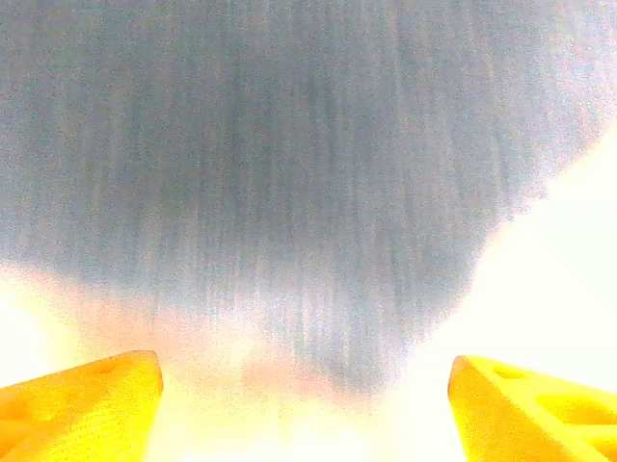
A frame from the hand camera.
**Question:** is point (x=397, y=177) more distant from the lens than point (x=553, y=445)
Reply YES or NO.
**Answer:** YES

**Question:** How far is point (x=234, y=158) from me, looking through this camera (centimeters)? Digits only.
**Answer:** 10.0

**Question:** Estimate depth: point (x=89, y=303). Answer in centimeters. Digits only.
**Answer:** 9.8

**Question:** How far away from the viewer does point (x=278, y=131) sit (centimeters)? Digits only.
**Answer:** 10.1

